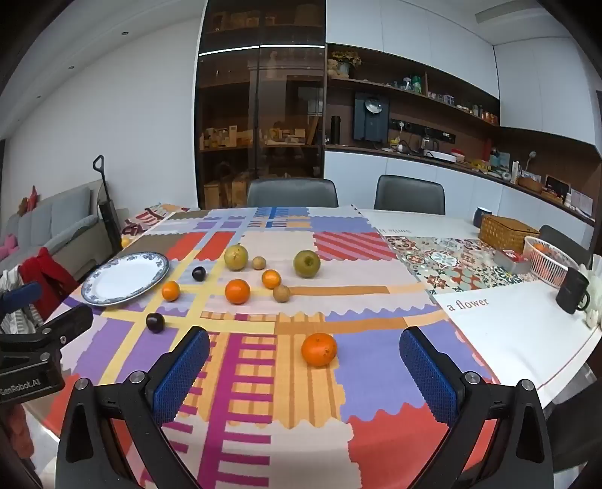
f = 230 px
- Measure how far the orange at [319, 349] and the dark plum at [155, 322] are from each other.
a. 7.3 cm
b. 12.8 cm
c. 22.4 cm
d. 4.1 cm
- c. 22.4 cm
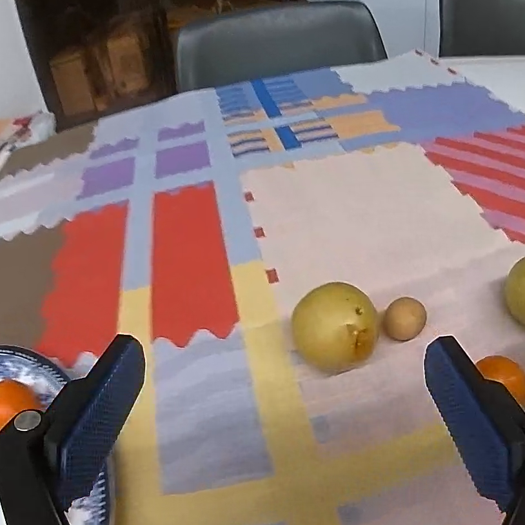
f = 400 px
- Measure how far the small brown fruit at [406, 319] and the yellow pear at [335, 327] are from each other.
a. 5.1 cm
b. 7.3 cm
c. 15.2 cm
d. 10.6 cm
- a. 5.1 cm
